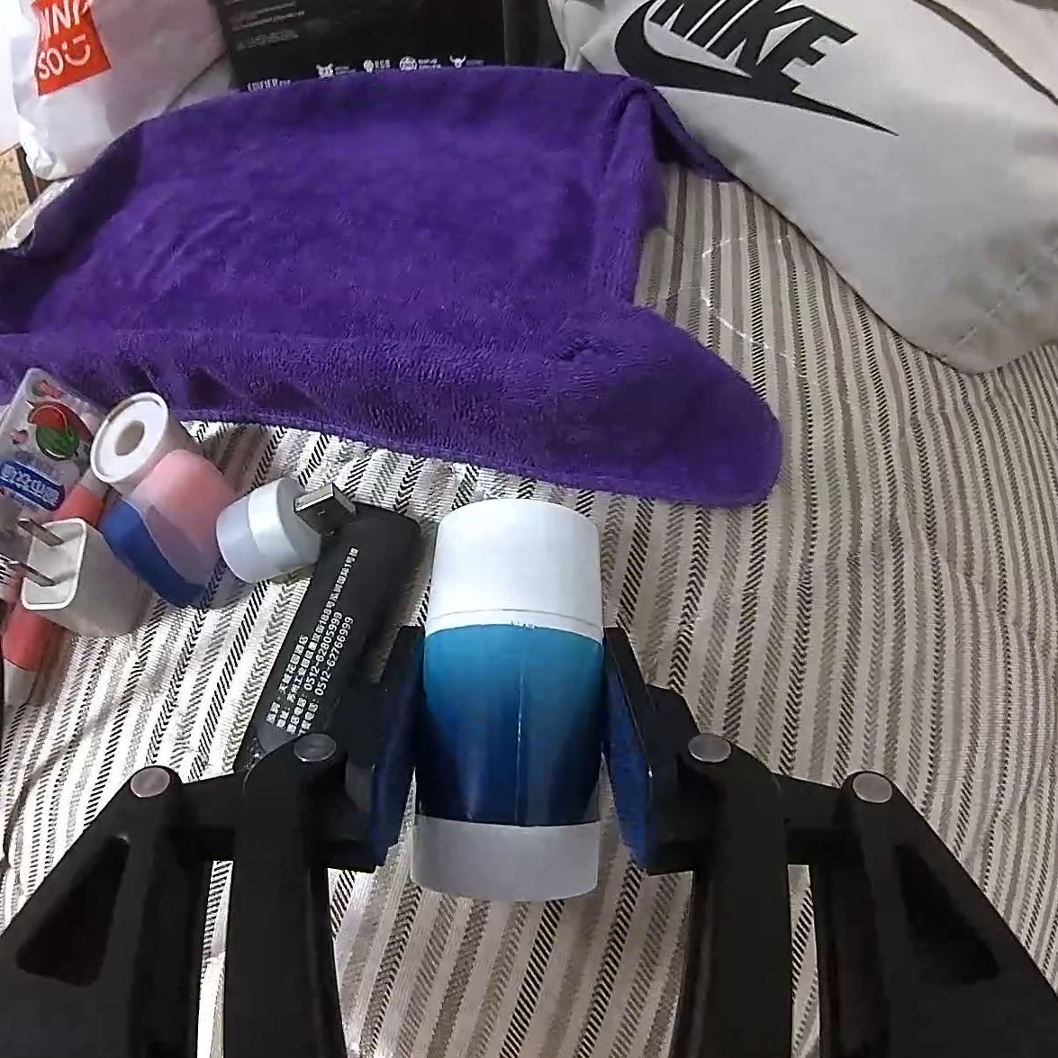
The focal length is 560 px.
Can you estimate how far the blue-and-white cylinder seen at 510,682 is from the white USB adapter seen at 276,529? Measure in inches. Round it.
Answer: 3 inches.
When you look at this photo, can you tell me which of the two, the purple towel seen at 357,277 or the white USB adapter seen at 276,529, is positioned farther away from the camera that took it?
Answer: The purple towel.
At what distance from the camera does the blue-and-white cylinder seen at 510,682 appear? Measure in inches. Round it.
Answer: 3 inches.
